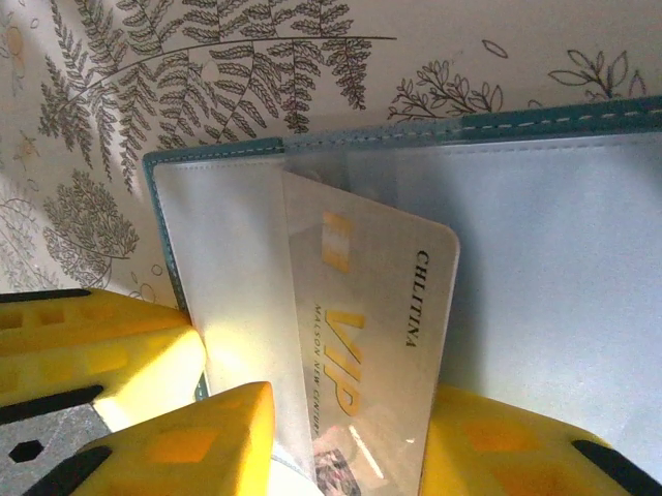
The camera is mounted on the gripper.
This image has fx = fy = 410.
Is point (98, 241) further away from the camera than the pale credit card located at (383, 310)?
Yes
Is point (101, 137) further away from the camera than the teal-edged card holder located at (538, 258)?
Yes
Is point (596, 68) further away from the camera than point (205, 261)?
No
Tell me the distance from the viewpoint to point (463, 67). In meters, please. Just the number.
0.081
How far is it from the teal-edged card holder located at (538, 258) over to the pale credit card located at (383, 310) in meters? Just the number.
0.031
What is the distance between the camera and point (348, 245) in meters? Just the number.
0.085
